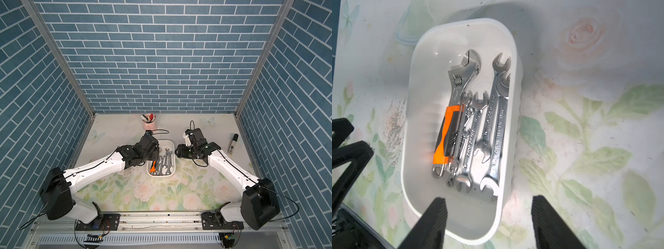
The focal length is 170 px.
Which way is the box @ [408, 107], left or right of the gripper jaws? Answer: left
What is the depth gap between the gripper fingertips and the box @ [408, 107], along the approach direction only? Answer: 16.3 centimetres
